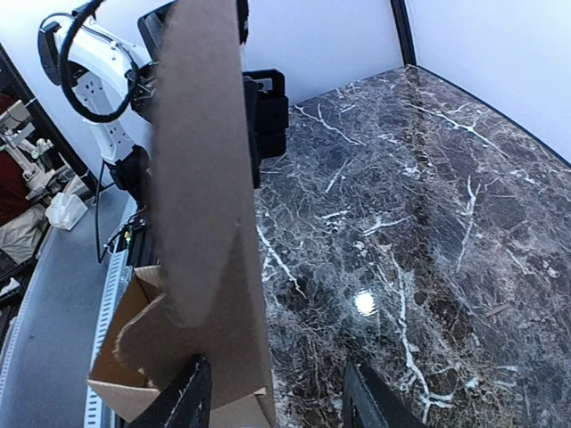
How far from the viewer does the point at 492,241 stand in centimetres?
31.5

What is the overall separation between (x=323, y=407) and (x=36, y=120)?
3.075ft

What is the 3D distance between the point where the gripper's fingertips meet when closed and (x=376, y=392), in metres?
0.037

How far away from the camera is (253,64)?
707 mm

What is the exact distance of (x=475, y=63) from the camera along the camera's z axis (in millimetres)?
498

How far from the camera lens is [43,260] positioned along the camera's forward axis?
0.704 m

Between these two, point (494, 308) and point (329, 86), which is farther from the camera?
point (329, 86)

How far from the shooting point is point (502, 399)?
0.649ft

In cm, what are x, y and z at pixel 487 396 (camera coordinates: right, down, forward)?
(20.1, 17.3, 20.8)

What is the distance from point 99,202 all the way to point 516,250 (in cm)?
96.1

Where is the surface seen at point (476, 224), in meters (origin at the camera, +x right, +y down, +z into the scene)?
(0.260, 0.012, 0.340)

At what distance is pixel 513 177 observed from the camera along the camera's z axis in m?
0.360

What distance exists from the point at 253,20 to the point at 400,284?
2.170ft

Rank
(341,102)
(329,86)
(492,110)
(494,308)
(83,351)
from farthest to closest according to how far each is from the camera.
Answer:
(329,86) → (341,102) → (492,110) → (83,351) → (494,308)

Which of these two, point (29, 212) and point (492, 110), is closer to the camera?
point (492, 110)

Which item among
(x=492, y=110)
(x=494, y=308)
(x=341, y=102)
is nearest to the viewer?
(x=494, y=308)

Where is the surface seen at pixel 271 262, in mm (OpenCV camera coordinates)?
(-7, 67, 426)

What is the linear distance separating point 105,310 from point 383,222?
48.4 cm

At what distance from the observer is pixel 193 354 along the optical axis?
3.47 inches

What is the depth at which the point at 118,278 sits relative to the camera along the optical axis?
52.1 centimetres

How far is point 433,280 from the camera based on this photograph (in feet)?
1.040

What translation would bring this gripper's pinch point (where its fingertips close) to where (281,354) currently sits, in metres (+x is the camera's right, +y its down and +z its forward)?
(0.005, 0.107, 0.231)

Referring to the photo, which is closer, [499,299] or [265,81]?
[265,81]

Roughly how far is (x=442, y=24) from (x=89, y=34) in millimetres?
696

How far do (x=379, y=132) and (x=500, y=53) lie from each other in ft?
0.975

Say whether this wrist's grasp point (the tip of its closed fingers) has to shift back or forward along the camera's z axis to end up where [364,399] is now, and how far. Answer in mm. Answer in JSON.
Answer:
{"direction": "back", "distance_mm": 25}

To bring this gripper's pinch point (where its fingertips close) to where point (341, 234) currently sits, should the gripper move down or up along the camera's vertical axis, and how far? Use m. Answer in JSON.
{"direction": "up", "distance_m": 0.025}
